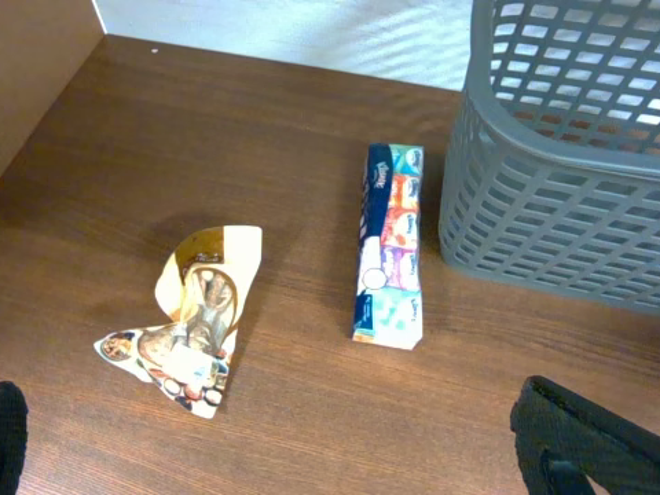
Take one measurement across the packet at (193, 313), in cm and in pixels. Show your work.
Physical span ≈ 20.0 cm
Edge pixels: (152, 383), (246, 227)
Span in pixels = √((246 − 152)² + (383 − 227)²) = 182 px
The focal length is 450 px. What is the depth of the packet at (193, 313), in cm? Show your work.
Distance = focal length × physical span ÷ span in pixels = 450 × 20.0 ÷ 182 = 49.5 cm
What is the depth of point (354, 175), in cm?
64.6
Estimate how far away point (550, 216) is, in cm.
39.1
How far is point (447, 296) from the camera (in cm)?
55.2
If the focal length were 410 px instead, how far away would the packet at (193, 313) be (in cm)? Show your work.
Distance = focal length × physical span ÷ span in pixels = 410 × 20.0 ÷ 182 = 45.1 cm
